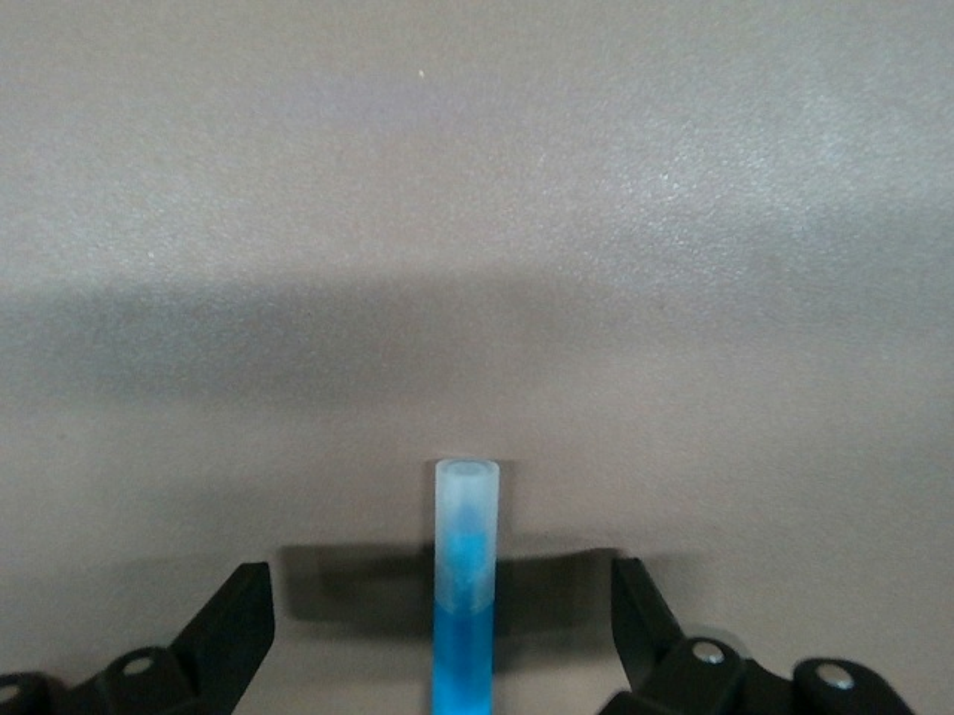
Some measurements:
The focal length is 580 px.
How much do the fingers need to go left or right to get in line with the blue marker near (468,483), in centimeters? Right by 0.8 cm
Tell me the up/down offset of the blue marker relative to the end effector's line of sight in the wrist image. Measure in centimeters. Up by 3.2 cm
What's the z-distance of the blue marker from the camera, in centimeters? 14.3 cm
